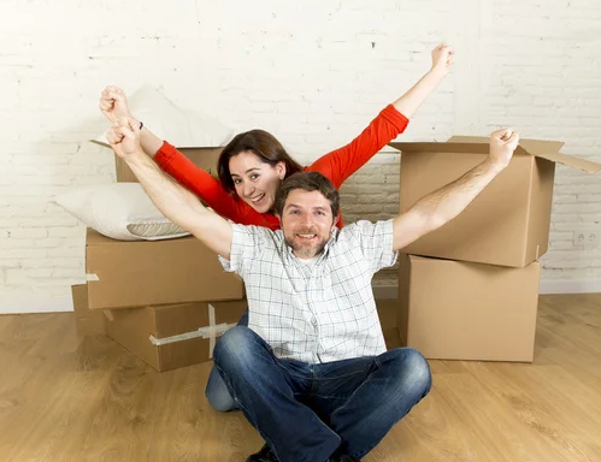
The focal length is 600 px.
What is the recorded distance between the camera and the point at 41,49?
2828mm

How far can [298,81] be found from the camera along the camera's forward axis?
9.88 feet

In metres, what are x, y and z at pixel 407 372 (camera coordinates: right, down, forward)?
(0.26, 0.34, 1.45)

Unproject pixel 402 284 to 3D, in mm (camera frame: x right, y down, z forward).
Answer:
(423, 222, 2492)

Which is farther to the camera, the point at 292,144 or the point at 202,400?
the point at 292,144

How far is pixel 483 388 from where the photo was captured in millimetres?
2087

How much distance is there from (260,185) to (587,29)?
90.0 inches

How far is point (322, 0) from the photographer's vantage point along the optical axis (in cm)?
296

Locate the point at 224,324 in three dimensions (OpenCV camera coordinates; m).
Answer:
(-0.30, 0.36, 2.35)

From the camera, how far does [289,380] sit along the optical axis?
1.53 m

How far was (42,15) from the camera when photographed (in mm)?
2806

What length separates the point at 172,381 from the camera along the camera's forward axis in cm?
216

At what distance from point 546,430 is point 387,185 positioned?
64.6 inches

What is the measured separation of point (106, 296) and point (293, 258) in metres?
0.94

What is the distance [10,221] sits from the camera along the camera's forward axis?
9.70 feet

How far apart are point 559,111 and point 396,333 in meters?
1.55

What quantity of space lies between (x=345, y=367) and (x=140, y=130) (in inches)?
32.9

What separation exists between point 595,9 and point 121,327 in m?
2.81

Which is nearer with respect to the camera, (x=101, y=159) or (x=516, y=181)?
(x=516, y=181)

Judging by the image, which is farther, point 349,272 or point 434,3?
point 434,3

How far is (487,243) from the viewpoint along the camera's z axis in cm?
220

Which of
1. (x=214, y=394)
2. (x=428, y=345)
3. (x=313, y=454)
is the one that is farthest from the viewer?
(x=428, y=345)

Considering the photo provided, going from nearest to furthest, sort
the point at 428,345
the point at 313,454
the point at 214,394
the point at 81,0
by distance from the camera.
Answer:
the point at 313,454 < the point at 214,394 < the point at 428,345 < the point at 81,0
